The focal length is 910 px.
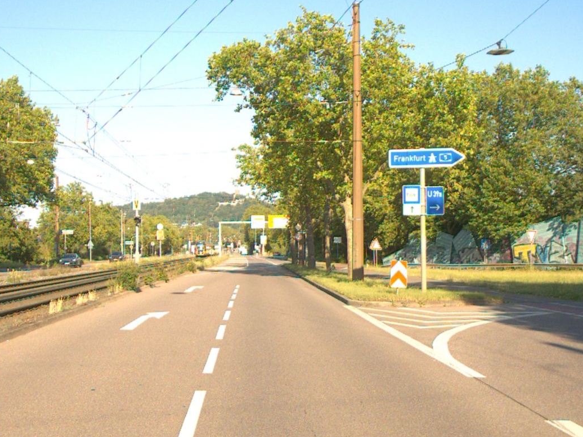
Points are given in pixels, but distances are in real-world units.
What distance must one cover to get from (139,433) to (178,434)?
0.33 metres

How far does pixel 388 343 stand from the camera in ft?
51.4

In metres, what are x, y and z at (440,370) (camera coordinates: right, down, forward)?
(2.02, 1.96, 12.26)

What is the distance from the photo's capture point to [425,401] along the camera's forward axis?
9569 millimetres

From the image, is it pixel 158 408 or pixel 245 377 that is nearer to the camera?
pixel 158 408

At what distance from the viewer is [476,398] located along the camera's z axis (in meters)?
9.87

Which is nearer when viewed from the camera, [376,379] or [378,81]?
[376,379]

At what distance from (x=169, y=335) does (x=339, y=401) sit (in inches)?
307

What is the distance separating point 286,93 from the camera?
4308 cm

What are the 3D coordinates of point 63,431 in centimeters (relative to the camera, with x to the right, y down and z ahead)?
(-196, 175, 775)

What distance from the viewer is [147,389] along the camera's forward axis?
33.3ft

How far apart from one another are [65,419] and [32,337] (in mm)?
8051

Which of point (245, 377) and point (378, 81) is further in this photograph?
point (378, 81)

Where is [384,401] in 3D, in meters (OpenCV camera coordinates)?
(0.99, 1.86, 9.64)

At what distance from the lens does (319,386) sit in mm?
10528

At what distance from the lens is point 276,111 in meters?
46.4

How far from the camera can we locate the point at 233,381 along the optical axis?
10.9 meters

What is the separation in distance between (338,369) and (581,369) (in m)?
3.54

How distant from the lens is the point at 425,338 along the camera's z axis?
16822mm

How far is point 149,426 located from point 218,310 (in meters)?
15.9

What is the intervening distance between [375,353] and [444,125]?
28.0 meters

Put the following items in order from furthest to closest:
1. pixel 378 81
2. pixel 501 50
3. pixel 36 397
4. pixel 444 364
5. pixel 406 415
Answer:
pixel 378 81, pixel 501 50, pixel 444 364, pixel 36 397, pixel 406 415

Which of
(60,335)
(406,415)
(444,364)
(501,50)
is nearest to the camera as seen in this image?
(406,415)
